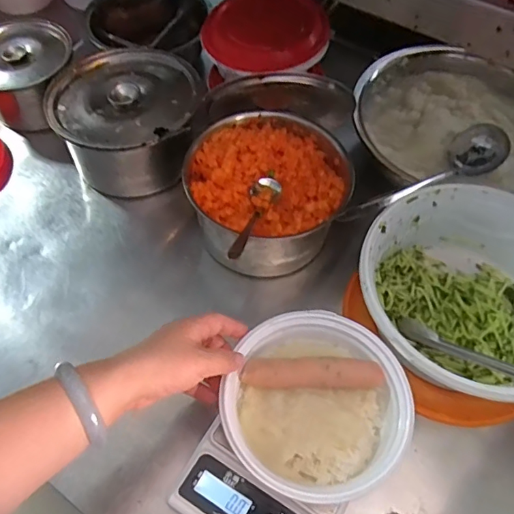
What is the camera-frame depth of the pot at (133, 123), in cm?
65.7
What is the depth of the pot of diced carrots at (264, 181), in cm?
61.4
